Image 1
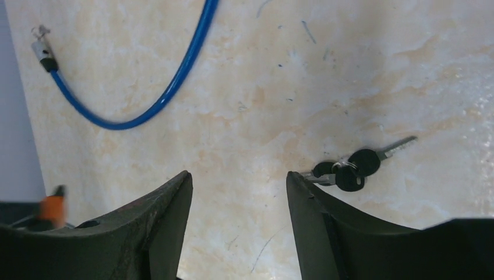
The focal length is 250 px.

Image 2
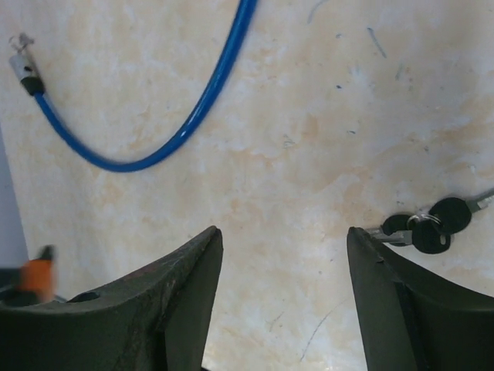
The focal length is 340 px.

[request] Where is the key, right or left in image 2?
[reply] right
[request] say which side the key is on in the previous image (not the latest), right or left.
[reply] right
